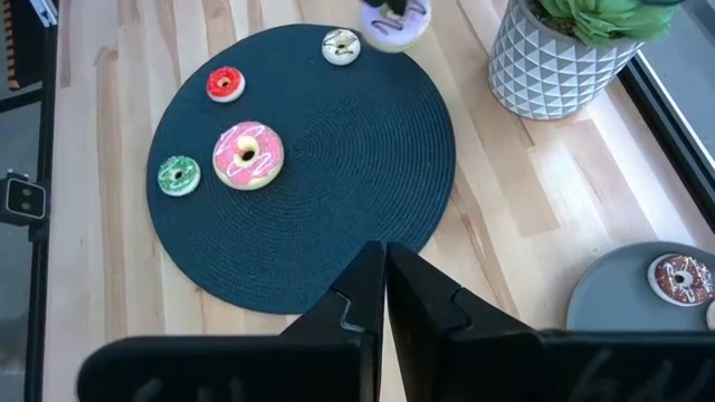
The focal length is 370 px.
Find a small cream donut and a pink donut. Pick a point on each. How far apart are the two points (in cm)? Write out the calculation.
Small cream donut: at (341, 42), depth: about 46.7 cm
Pink donut: at (249, 146), depth: about 42.7 cm
Gap in the image plane: about 17.5 cm
Depth gap = 46.7 - 42.7 = 4.0 cm
Distance = sqrt(gap in the image plane^2 + depth gap^2) = sqrt(17.5^2 + 4.0^2) = 18.0 cm
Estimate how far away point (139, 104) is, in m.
0.49
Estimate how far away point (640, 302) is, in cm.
34.8
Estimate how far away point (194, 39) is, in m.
0.52
